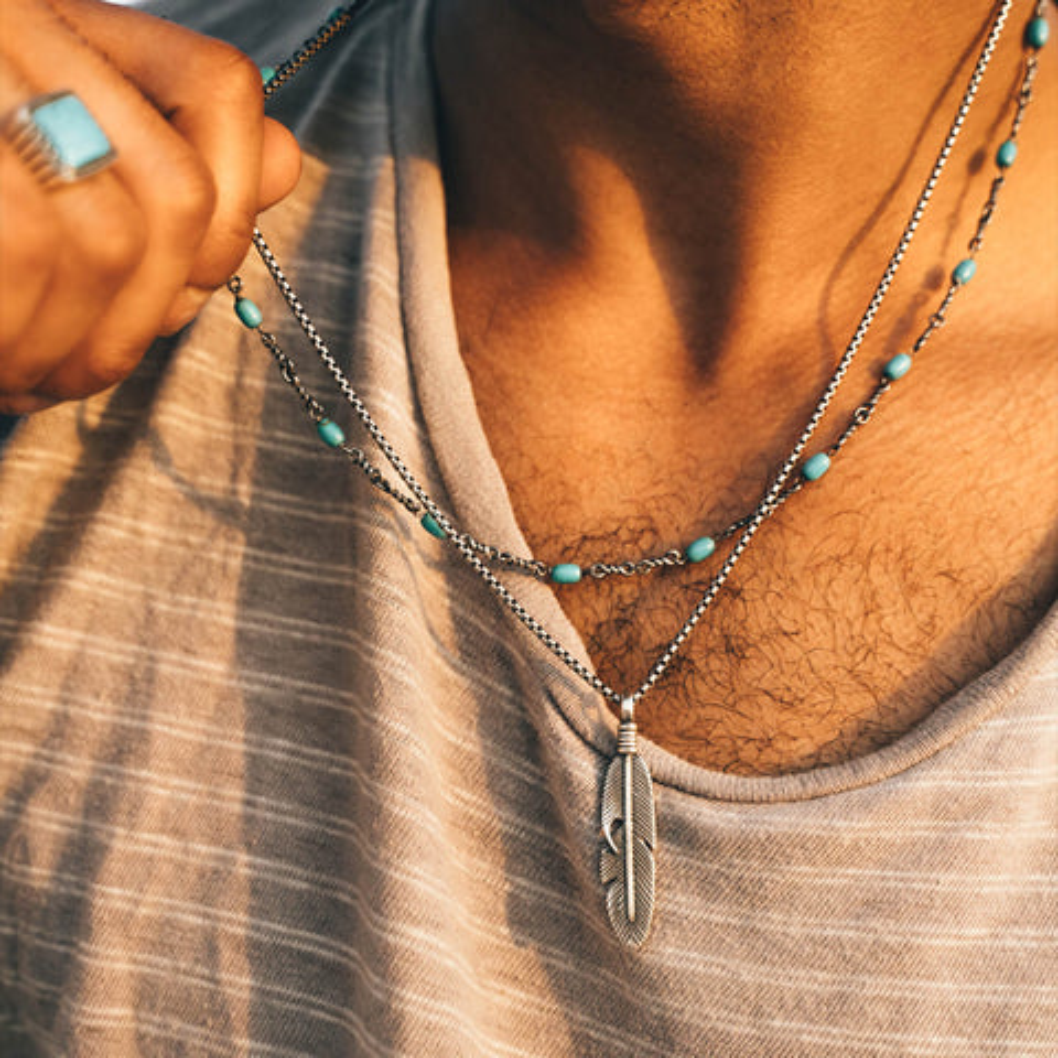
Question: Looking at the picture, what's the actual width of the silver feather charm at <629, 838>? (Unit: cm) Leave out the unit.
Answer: 1.0

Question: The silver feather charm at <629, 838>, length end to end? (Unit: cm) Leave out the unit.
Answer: 4.5

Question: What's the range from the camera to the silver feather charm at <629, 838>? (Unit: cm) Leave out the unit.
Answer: 28.8

